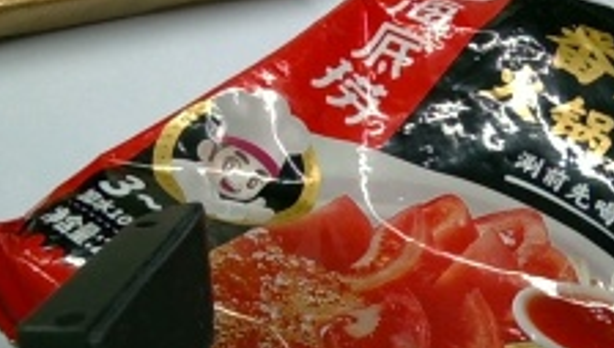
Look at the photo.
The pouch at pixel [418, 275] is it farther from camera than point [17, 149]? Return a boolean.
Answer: false
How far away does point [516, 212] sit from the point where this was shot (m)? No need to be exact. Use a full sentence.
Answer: The range from the camera to point [516, 212] is 0.14 meters.
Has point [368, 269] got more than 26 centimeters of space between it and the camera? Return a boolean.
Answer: false
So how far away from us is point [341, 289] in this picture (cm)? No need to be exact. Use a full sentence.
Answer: From where the picture was taken, point [341, 289] is about 12 centimeters away.
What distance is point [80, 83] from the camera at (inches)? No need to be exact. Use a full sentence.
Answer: The distance from the camera to point [80, 83] is 8 inches.
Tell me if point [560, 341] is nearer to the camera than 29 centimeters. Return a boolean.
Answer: true
